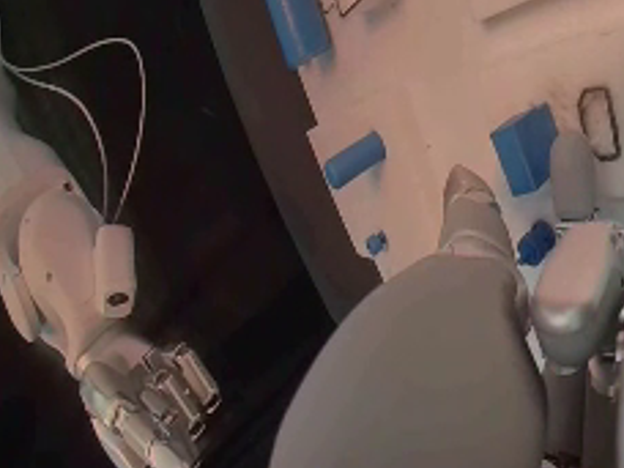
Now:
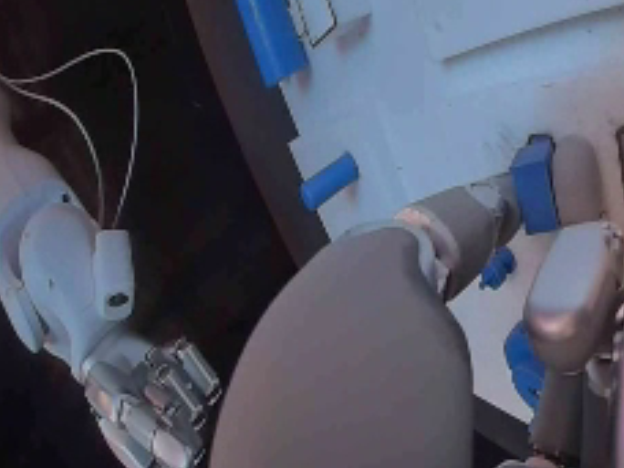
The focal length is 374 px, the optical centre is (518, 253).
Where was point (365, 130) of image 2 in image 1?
[394, 105]
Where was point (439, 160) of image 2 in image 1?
[476, 130]
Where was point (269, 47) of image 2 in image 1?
[293, 22]
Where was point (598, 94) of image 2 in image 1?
out of view
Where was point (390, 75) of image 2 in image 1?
[424, 43]
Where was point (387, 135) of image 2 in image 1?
[418, 109]
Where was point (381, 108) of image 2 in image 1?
[413, 80]
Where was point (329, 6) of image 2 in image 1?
out of view
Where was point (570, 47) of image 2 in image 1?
out of view
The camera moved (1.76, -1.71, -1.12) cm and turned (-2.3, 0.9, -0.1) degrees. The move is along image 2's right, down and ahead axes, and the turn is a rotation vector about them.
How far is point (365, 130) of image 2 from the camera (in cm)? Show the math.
Same point in image 1: (394, 105)
Lens distortion: too large to triangulate
Depth ≈ 20.9 cm
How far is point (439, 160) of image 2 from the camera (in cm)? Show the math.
Same point in image 1: (476, 130)
Lens distortion: too large to triangulate
Depth ≈ 18.7 cm
